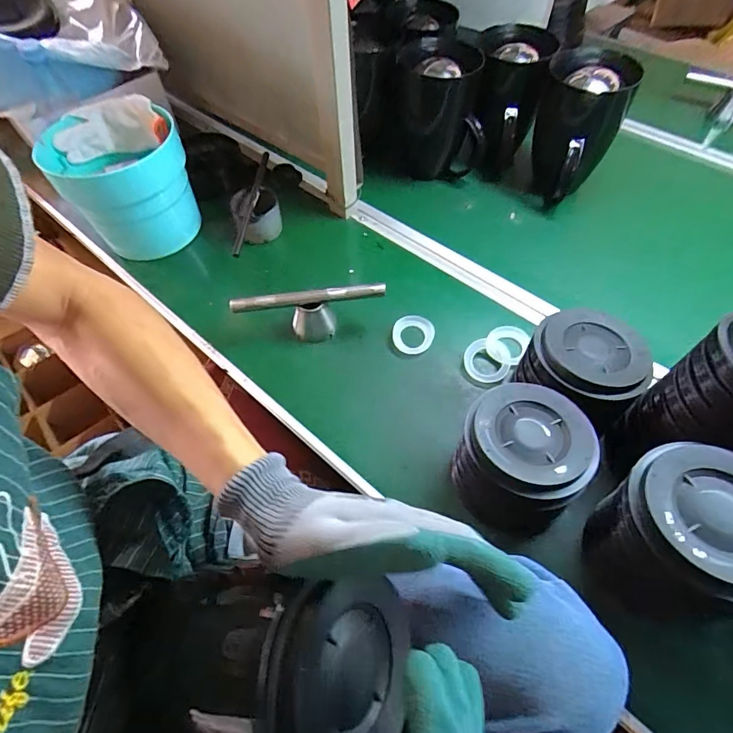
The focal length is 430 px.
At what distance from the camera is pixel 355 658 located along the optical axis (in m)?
0.264

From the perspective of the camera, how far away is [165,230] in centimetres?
70.3

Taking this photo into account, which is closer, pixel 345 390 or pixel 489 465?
pixel 489 465

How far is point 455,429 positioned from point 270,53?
627 millimetres

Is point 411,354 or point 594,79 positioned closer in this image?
point 411,354

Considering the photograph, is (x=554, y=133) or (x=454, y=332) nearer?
(x=454, y=332)

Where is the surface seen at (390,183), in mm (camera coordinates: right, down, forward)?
(46, -349, 828)

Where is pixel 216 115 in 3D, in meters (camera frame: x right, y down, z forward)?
(-0.309, -0.517, 0.894)

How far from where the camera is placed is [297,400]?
0.553 metres

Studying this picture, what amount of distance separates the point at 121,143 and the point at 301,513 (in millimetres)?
702

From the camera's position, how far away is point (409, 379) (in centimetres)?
56.4

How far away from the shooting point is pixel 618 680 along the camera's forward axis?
296 mm

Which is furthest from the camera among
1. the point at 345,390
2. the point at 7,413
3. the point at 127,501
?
the point at 345,390

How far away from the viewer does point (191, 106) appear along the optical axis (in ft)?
3.048

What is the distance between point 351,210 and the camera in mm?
733

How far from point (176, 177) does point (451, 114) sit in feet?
1.525

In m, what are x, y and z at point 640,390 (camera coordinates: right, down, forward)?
(0.276, 0.024, 0.437)

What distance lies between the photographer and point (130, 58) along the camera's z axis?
0.709 meters

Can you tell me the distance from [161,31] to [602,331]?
0.990 m

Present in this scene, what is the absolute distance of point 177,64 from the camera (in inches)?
34.45

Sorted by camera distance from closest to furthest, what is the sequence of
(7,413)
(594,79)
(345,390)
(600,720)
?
(7,413) → (600,720) → (345,390) → (594,79)

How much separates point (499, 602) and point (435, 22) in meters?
0.917

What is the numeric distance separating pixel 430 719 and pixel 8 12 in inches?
44.79
